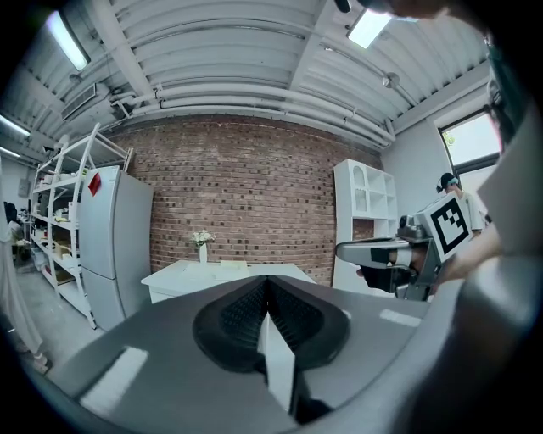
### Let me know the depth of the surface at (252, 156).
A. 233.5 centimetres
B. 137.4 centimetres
B

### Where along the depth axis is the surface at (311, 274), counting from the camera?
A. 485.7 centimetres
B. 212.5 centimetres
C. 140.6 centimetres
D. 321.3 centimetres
C

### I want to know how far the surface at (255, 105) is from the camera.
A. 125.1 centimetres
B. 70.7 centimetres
A

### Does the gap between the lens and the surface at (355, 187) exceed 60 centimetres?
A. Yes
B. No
A

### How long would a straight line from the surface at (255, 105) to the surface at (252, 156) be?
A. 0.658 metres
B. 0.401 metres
A

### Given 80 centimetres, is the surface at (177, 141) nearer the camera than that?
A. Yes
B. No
B

